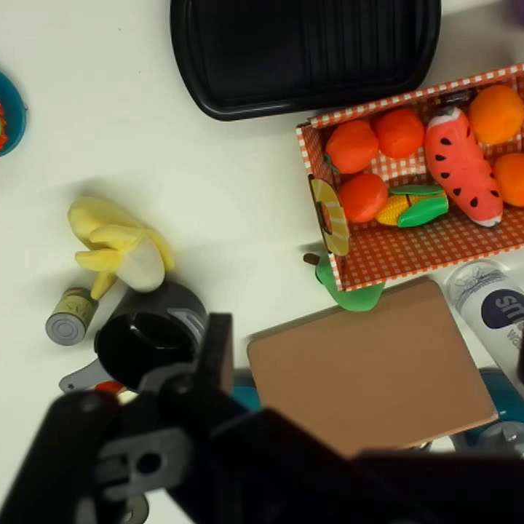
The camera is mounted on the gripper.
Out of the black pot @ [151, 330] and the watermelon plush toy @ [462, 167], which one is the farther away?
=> The black pot.
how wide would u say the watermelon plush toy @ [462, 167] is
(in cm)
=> 5.2 centimetres.
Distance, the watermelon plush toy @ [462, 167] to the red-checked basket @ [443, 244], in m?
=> 0.082 metres.
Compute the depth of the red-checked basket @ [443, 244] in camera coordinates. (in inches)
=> 22.4 inches.
